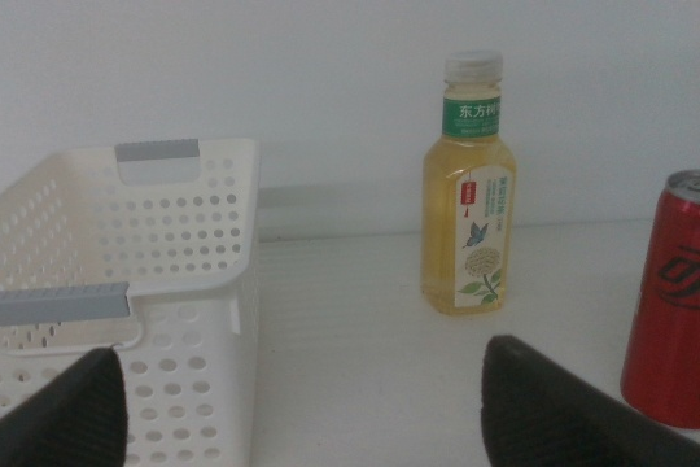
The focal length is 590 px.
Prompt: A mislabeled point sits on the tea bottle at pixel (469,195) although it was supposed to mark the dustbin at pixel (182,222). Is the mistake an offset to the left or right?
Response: right

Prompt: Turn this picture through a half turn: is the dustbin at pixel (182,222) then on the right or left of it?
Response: right

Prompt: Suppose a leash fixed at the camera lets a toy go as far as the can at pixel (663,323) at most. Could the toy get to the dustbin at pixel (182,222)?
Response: no

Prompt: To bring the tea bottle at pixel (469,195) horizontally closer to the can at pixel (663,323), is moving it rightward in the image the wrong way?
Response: no

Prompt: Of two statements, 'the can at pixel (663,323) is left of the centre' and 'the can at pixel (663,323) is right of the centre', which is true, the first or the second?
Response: the second

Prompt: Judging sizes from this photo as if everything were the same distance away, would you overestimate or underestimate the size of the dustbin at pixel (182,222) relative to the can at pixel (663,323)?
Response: underestimate

